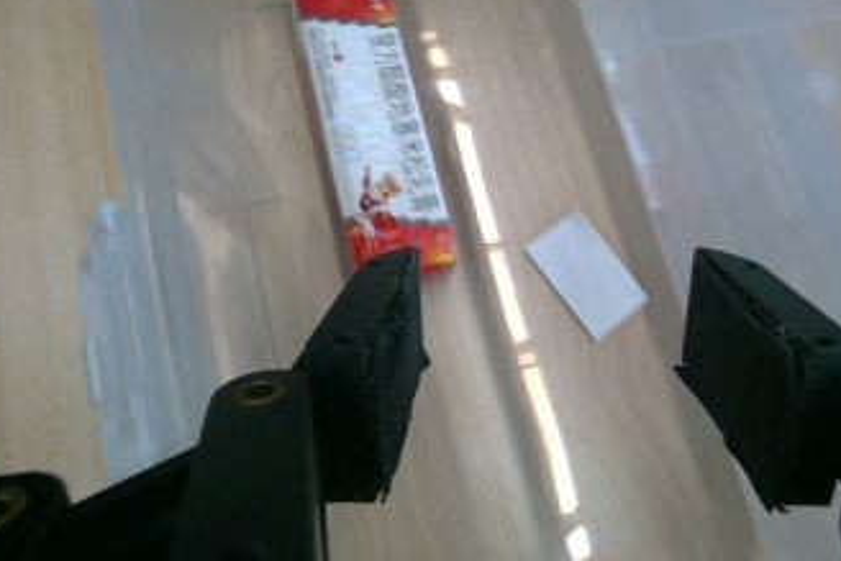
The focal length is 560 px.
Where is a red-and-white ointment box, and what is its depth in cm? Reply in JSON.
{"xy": [362, 80], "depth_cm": 22.5}
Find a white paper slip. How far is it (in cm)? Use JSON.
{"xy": [601, 290], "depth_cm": 24.9}
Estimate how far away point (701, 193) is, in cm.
27.1
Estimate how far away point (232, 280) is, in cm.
22.4
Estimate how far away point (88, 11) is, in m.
0.238
